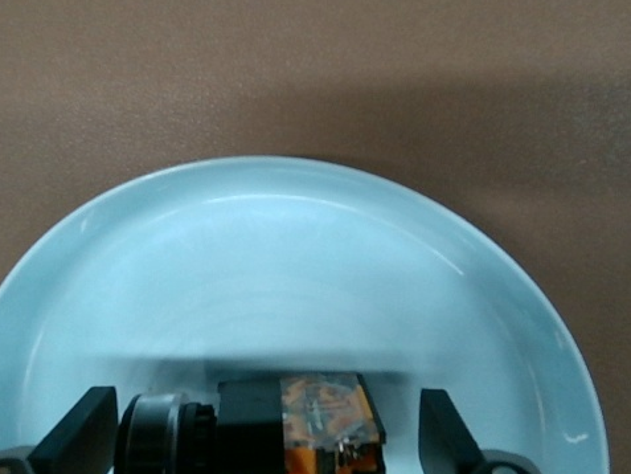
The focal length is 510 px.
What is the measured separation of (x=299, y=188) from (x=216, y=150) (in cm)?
3.0

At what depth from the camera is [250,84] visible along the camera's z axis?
0.471ft

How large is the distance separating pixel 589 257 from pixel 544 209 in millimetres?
19

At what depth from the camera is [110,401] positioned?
0.475 ft

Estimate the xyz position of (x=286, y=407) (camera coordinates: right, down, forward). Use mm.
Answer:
(-8, 45, 137)

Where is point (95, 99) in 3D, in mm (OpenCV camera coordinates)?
(-65, -40, 147)

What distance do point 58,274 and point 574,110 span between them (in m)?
0.151

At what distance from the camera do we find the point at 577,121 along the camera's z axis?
140 millimetres

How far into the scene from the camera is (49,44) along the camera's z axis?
14.5 centimetres

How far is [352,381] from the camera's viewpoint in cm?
14.9

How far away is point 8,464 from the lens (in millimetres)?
106

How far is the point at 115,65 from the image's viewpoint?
0.476ft

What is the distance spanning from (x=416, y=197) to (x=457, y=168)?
0.079 feet

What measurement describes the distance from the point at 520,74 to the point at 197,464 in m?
0.132

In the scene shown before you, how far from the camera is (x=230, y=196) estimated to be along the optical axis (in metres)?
0.139

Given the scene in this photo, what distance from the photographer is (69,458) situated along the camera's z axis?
0.395ft

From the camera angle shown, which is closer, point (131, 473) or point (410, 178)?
point (131, 473)

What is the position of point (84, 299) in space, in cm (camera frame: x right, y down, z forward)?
(-6.9, 1.9, 15.1)

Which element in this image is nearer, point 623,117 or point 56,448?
point 56,448

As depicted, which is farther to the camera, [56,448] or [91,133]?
[91,133]

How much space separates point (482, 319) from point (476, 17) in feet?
0.268
